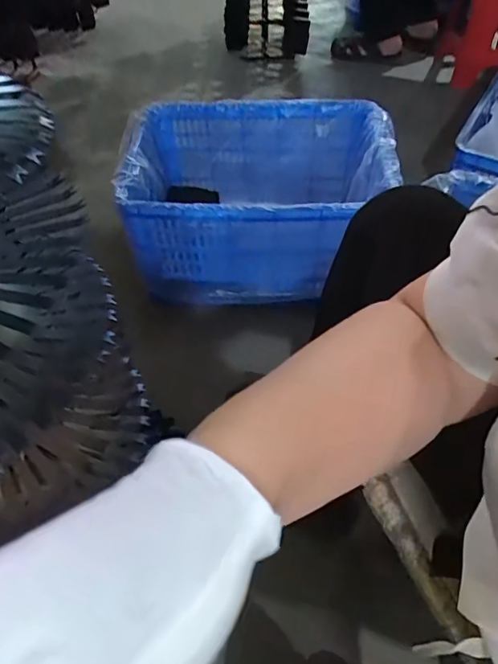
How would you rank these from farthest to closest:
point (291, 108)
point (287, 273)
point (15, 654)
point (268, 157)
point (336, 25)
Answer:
point (336, 25) > point (268, 157) > point (291, 108) > point (287, 273) > point (15, 654)

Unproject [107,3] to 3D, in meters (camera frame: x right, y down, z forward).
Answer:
(-0.583, -1.349, 1.928)

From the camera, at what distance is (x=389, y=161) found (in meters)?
0.831

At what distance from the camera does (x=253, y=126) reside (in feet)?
3.325

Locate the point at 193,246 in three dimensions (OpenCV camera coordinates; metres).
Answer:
(-0.099, -0.153, 0.840)

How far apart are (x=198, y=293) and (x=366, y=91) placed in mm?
1352

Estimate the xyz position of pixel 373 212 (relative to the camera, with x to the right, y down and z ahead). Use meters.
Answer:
(0.133, -0.127, 0.500)

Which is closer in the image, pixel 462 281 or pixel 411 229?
pixel 462 281

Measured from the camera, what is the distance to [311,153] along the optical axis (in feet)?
3.439

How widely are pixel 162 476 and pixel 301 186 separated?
1075 millimetres

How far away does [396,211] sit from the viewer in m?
0.492

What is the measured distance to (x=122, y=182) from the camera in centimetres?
82.8

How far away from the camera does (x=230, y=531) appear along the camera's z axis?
0.429 feet

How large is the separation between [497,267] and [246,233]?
59.2 cm

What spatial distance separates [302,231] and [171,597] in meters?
0.718

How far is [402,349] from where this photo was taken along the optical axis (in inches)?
10.31

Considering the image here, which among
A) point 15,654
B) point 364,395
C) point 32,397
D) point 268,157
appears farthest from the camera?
point 268,157

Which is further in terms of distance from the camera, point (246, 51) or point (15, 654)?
point (246, 51)

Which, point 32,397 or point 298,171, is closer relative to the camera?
point 32,397

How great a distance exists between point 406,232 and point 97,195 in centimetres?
105.8

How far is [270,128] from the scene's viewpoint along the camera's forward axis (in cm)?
101.4

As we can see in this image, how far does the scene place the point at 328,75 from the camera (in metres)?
1.717
